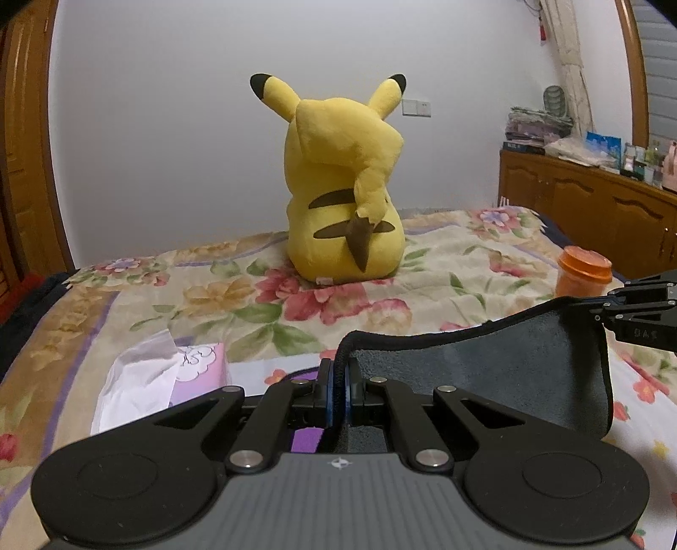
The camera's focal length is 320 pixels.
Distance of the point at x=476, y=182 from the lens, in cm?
About 171.8 centimeters
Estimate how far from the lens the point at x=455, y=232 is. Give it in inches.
About 32.8 inches
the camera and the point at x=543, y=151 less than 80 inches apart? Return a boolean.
True
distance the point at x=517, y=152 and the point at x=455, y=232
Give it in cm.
About 117.8 centimeters
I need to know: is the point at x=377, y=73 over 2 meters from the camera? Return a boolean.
False
